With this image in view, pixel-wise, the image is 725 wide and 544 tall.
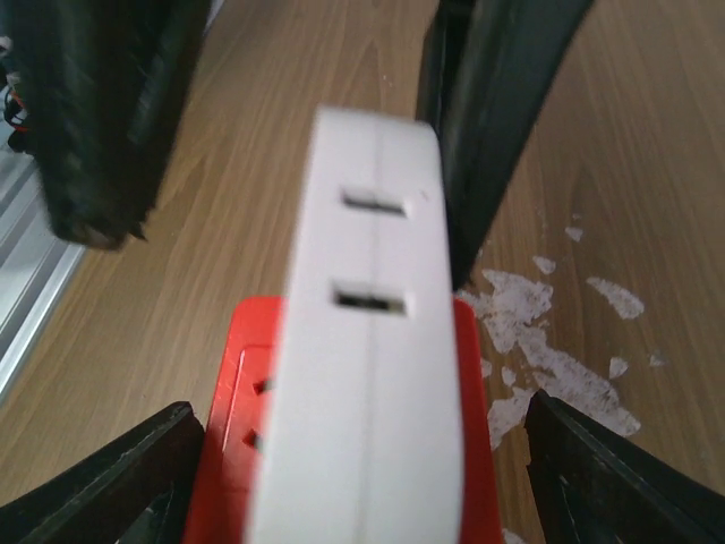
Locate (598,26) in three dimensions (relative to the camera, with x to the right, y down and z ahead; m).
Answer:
(0.178, -0.187, 0.332)

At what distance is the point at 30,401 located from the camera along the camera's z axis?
0.191 metres

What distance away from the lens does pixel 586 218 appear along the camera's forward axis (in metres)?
0.234

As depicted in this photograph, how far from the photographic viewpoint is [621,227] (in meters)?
0.229

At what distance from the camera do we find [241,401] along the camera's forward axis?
9.4cm

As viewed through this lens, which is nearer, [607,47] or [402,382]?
[402,382]

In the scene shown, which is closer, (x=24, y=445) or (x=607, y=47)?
(x=24, y=445)

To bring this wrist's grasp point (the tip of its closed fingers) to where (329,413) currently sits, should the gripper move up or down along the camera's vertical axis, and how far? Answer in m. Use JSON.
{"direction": "up", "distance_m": 0.019}

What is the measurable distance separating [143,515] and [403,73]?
11.84 inches

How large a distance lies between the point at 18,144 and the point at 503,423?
0.321 m

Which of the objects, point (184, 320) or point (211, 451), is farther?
point (184, 320)

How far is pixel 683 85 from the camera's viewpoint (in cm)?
29.0

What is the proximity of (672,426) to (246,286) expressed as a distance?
19.4 centimetres

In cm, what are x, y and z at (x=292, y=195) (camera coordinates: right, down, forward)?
(-4.0, -4.4, 25.0)

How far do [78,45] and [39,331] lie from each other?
20.9cm

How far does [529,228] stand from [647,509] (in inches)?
7.28

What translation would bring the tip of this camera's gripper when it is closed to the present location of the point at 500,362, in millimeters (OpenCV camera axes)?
(59, 5, 97)

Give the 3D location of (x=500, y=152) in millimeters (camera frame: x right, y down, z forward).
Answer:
(17, -15, 56)

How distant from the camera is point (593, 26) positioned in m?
0.332

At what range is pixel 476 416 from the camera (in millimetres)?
89

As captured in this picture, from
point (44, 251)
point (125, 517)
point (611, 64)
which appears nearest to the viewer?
point (125, 517)

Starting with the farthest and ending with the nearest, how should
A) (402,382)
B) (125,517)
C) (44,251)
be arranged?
(44,251), (125,517), (402,382)

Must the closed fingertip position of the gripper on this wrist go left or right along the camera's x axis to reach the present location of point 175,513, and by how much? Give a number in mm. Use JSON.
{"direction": "left", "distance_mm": 37}

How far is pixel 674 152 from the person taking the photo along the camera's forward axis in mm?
257

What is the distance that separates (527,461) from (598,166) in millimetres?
174

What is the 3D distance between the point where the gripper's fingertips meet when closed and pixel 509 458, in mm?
102

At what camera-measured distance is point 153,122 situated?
2.72 inches
